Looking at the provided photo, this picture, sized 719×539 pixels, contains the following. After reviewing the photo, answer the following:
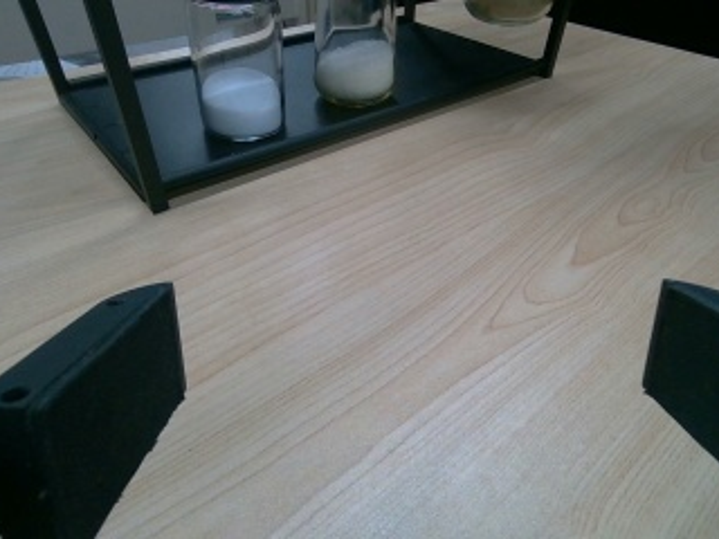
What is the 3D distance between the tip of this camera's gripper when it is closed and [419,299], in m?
0.127

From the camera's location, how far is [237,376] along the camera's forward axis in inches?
7.95

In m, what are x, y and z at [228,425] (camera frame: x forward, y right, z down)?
(0.184, -0.050, 0.059)

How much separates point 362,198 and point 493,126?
0.158 meters

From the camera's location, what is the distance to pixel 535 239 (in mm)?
280

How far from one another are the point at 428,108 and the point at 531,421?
0.296 metres

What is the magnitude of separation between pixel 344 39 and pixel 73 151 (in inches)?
8.48

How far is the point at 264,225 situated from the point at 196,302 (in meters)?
0.069

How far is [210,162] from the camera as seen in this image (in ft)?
1.028

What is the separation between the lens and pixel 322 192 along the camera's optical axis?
314 millimetres

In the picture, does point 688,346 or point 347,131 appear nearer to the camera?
point 688,346

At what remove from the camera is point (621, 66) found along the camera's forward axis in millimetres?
532

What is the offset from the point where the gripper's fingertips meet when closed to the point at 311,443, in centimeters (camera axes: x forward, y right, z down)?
(6.5, -2.8, 5.6)

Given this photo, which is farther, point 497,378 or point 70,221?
point 70,221

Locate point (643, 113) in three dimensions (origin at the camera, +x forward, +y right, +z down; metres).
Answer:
(0.429, 0.252, -0.139)

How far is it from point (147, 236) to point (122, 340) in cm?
21.9

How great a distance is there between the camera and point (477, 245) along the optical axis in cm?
27.4

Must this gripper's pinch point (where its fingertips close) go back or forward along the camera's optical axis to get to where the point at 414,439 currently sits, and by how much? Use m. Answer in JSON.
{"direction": "forward", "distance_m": 0.068}

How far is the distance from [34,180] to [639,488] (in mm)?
370

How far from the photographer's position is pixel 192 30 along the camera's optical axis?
0.308 m

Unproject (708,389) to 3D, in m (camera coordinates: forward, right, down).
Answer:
(0.077, 0.056, 0.019)

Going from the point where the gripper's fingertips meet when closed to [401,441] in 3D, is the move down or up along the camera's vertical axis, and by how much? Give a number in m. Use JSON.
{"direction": "down", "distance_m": 0.056}

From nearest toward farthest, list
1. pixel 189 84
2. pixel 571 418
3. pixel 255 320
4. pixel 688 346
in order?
pixel 688 346, pixel 571 418, pixel 255 320, pixel 189 84

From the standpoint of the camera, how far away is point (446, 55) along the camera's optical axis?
0.501m

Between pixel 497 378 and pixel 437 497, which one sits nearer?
pixel 437 497

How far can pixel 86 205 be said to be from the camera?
299mm

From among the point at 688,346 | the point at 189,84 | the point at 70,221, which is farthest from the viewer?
the point at 189,84
